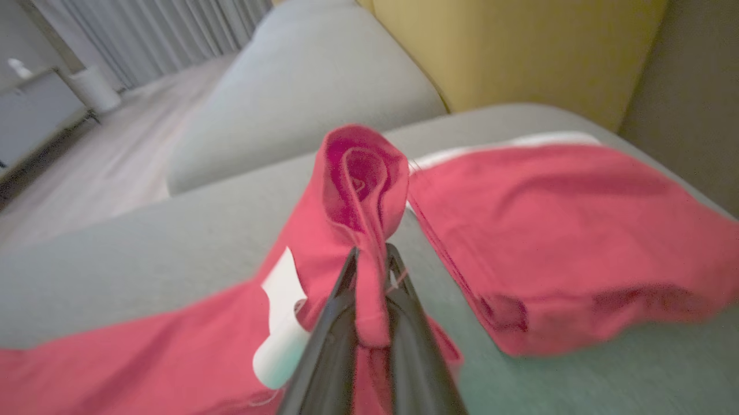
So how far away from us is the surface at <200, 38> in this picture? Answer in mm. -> about 2917 mm
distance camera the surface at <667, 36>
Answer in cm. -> about 39.3 cm
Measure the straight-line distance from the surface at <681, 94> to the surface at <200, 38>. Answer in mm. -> about 3838 mm
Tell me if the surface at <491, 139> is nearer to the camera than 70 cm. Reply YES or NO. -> YES
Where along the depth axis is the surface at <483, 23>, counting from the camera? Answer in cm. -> about 38.2 cm
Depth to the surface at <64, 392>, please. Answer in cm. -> about 15.8 cm
